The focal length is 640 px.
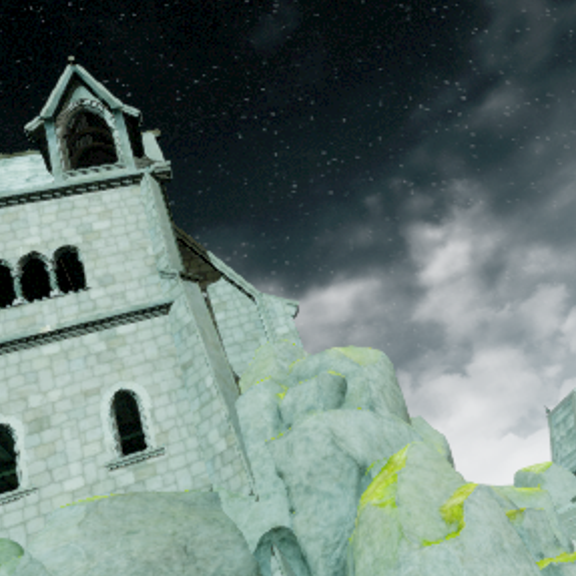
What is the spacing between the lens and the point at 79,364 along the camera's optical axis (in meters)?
19.0

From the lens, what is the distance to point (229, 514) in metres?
16.4

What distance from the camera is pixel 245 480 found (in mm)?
16570

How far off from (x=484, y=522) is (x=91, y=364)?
1170cm

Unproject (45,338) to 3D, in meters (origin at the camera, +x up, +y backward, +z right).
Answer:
(-1.34, -19.24, -6.66)

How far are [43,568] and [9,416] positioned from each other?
6058mm

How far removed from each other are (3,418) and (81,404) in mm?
1894

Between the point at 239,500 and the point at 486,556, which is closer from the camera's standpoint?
the point at 486,556

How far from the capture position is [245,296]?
23864 mm

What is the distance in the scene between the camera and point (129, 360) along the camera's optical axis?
1906 cm

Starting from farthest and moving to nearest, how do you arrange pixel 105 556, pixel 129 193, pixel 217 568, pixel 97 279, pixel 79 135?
pixel 79 135
pixel 129 193
pixel 97 279
pixel 217 568
pixel 105 556

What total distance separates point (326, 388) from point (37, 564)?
712cm

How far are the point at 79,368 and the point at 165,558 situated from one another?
687 centimetres

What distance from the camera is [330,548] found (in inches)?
577

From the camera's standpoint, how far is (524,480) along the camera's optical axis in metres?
31.5

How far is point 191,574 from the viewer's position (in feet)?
45.9

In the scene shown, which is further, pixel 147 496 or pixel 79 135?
pixel 79 135

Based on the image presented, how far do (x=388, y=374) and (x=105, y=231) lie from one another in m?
10.2

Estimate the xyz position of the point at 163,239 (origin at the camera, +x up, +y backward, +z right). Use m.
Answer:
(1.58, -20.89, -3.78)

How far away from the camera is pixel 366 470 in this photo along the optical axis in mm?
15087

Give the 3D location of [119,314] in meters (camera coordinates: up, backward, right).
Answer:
(-0.70, -19.53, -4.74)

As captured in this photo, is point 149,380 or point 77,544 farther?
point 149,380

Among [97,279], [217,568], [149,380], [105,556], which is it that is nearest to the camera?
[105,556]
